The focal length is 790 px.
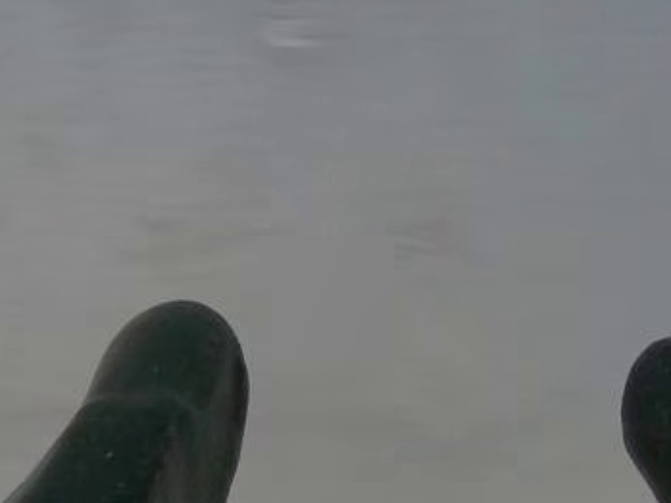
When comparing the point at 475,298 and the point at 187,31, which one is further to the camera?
the point at 475,298

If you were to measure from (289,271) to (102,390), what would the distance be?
231mm

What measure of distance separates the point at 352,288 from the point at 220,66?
97 mm

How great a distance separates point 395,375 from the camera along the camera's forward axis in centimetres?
33.1

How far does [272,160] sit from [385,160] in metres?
0.041

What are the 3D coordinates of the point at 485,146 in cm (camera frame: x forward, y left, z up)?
(27.7, -5.3, 3.7)

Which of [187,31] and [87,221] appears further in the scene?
[87,221]

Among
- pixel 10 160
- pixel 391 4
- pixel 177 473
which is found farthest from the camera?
pixel 10 160

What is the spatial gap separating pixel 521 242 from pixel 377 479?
0.137 m

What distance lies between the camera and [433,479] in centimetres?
35.6

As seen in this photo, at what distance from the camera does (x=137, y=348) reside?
0.292 feet

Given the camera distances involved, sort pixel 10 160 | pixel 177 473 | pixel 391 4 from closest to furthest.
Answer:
pixel 177 473, pixel 391 4, pixel 10 160

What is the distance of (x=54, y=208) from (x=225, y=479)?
0.237 meters

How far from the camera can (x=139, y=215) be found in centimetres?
30.6

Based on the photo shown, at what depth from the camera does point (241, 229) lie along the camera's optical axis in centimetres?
30.4

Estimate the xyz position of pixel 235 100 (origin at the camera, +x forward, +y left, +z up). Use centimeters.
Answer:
(27.9, 3.4, 5.1)

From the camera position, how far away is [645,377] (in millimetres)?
95

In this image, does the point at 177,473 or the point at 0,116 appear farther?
the point at 0,116

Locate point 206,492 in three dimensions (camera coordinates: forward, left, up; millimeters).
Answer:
(81, 13, -25)

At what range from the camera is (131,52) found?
27.5 cm

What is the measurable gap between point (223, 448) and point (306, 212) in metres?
0.210

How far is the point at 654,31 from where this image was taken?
25.2 centimetres

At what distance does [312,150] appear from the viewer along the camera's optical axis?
28.5 cm
